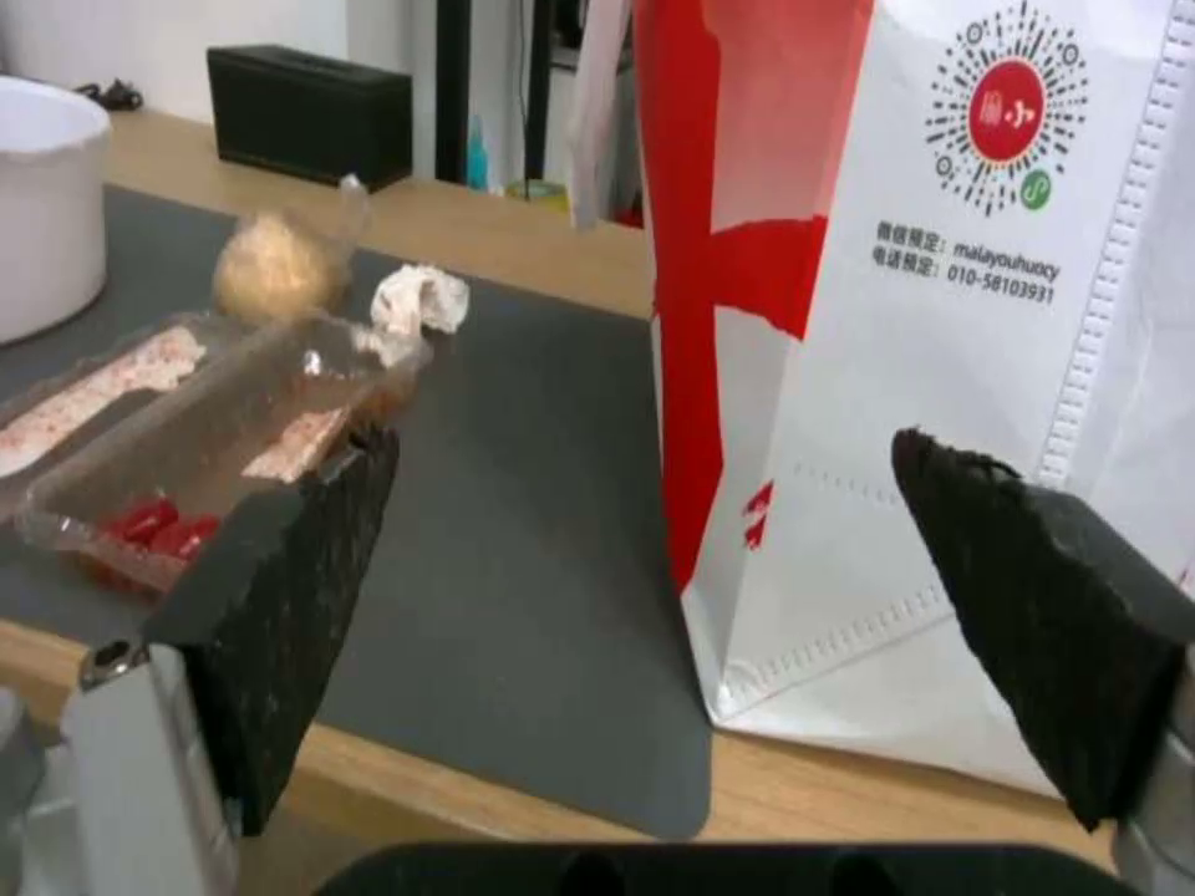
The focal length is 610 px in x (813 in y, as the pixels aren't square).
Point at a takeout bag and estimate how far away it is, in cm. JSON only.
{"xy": [920, 373], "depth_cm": 20.9}
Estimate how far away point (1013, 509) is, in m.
0.092
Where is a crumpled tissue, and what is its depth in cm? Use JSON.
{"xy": [420, 299], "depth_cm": 48.3}
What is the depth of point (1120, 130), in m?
0.180
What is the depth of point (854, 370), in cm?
21.3
